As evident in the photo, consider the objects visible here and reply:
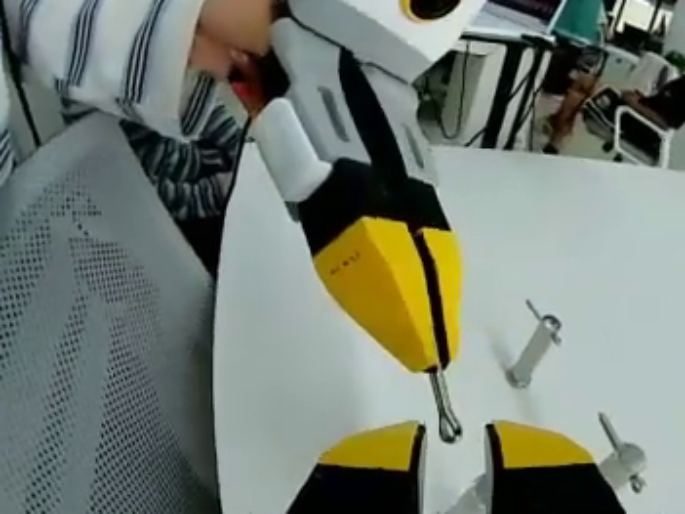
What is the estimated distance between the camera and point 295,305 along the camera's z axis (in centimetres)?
30.9

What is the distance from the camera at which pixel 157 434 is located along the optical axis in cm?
21.5

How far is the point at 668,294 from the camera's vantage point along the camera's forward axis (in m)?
0.342

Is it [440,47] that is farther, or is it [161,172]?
[161,172]

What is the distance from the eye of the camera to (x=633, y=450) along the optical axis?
152 mm

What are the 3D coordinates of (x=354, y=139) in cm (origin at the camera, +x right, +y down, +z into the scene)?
(0.3, -3.8, 13.2)

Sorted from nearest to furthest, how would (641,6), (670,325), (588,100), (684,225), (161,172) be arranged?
1. (670,325)
2. (684,225)
3. (161,172)
4. (588,100)
5. (641,6)

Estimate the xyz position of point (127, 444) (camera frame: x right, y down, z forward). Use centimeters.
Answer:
(-12.6, 10.2, 19.2)

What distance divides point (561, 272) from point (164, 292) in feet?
1.143

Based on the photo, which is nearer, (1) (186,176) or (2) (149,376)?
(2) (149,376)

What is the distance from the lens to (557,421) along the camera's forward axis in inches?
9.36

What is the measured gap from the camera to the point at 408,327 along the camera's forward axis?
0.114 metres

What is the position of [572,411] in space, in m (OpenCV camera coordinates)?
(0.156, 0.112, 0.243)

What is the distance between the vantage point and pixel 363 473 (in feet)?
0.282

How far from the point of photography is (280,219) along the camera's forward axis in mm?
389

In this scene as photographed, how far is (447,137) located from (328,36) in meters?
2.226

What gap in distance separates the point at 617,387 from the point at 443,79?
7.878 feet

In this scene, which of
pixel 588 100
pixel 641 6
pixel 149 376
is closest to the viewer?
pixel 149 376

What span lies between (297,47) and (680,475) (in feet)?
1.133

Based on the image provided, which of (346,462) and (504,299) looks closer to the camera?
(346,462)

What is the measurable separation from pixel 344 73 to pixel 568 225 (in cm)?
36.9

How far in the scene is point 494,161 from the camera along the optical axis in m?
0.532
